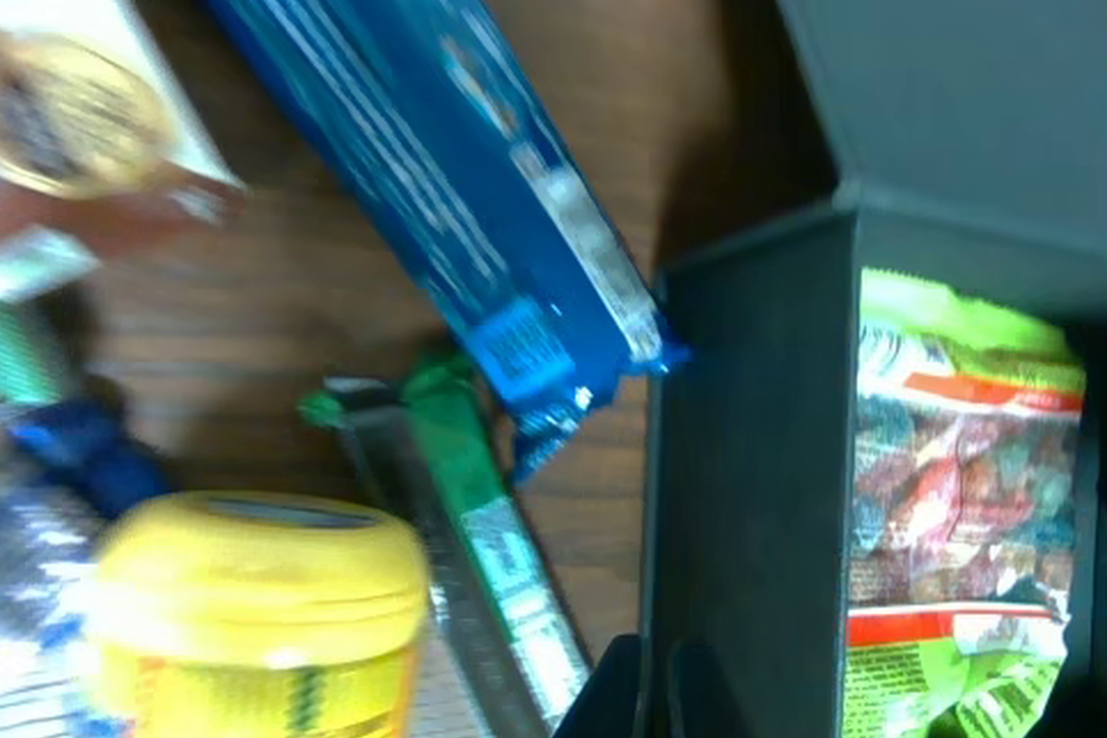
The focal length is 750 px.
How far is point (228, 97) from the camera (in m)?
0.164
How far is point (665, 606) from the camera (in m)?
0.208
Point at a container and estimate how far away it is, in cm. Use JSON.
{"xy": [260, 603], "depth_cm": 12.2}
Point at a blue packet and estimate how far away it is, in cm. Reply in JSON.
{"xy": [390, 72], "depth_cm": 14.4}
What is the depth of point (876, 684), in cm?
20.3
